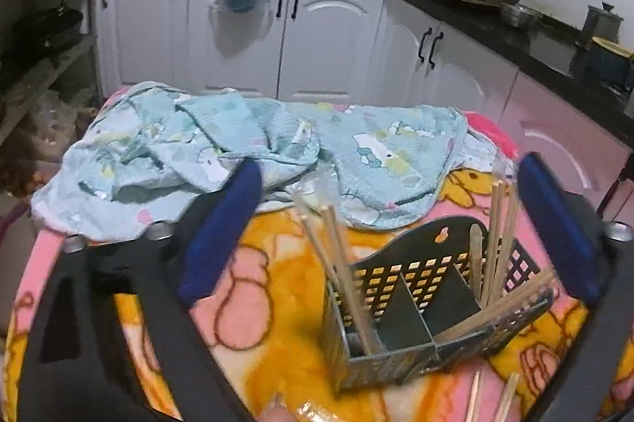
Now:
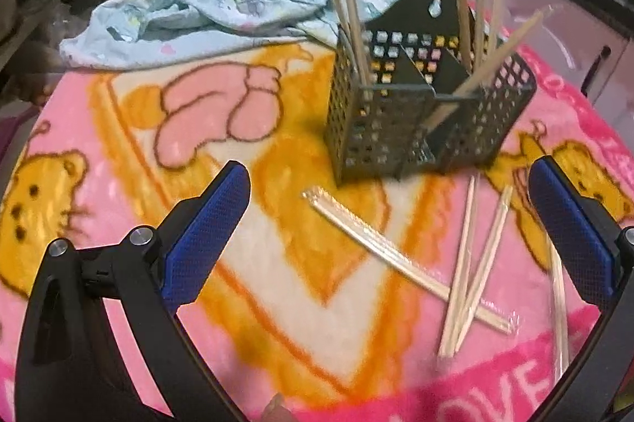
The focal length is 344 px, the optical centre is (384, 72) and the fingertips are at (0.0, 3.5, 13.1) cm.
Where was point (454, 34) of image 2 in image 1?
[463, 251]
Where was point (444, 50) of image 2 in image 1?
[450, 266]
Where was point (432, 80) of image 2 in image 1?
[433, 300]
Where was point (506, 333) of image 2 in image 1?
out of view
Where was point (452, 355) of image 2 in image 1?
out of view
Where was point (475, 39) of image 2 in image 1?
[487, 253]
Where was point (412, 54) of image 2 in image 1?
[412, 279]
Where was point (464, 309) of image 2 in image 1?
out of view
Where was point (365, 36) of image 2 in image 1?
[357, 275]
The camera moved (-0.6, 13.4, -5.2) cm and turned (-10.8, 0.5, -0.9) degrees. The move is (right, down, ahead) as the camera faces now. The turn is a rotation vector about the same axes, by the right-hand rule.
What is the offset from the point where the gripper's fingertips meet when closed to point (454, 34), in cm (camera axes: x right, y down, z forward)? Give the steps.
Same point in image 1: (463, 251)
Lens distortion: too large to triangulate
Depth ≈ 32.5 cm
Right of the camera = (x - centre x) · depth / focal length = (454 - 384) · 32.5 / 344 = 6.6 cm
Down from the camera = (y - centre y) · depth / focal length = (34 - 72) · 32.5 / 344 = -3.6 cm
From the fingertips = (right, down, depth) - fingertips = (6.6, -3.6, 32.5) - (0.0, 3.5, 13.1) = (6.6, -7.1, 19.4) cm
Between the fingers? no
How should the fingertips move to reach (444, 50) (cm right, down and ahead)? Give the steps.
Same point in image 1: (450, 266)
Lens distortion: too large to triangulate
Depth ≈ 32.6 cm
Right of the camera = (x - centre x) · depth / focal length = (444 - 384) · 32.6 / 344 = 5.7 cm
Down from the camera = (y - centre y) · depth / focal length = (50 - 72) · 32.6 / 344 = -2.1 cm
From the fingertips = (right, down, depth) - fingertips = (5.7, -2.1, 32.6) - (0.0, 3.5, 13.1) = (5.7, -5.6, 19.5) cm
Between the fingers? no
